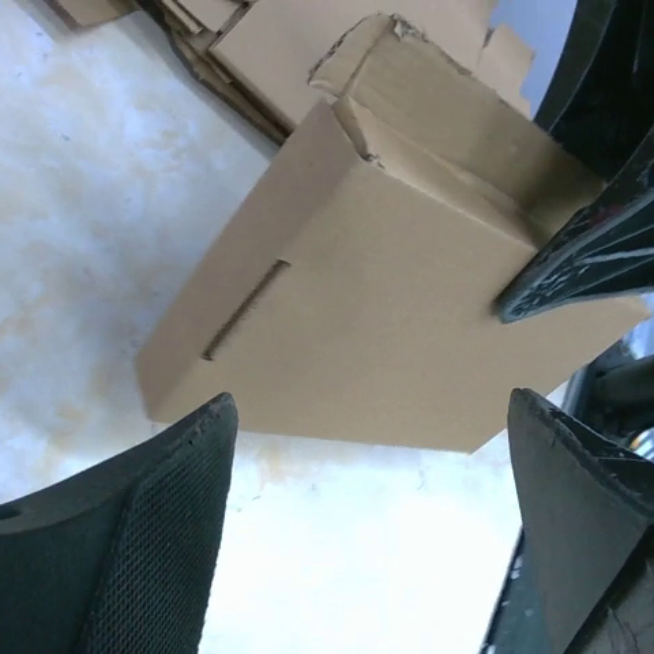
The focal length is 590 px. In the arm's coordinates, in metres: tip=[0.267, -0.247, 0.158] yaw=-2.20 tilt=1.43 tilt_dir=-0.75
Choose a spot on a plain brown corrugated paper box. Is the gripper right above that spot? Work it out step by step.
Plain brown corrugated paper box: pixel (372, 245)
Where the gripper would land: (150, 505)
Gap right in the image ≈ 0.005 m
Gap up in the image ≈ 0.057 m
Image right, in the arm's axes = (cos(yaw), sin(yaw)) = (cos(-2.20), sin(-2.20)) = (-0.589, -0.808)
Image up, in the arm's axes = (-sin(yaw), cos(yaw)) = (0.808, -0.589)
Move = gap right × image right + gap up × image up = 0.005 × (-0.589, -0.808) + 0.057 × (0.808, -0.589) = (0.043, -0.038) m
New position = tip + move = (0.267, -0.247) + (0.043, -0.038) = (0.310, -0.285) m
Distance to move = √(0.043² + (-0.038)²) = 0.057 m
Lined up (within 0.02 m)? 0.057 ≥ 0.02, so no
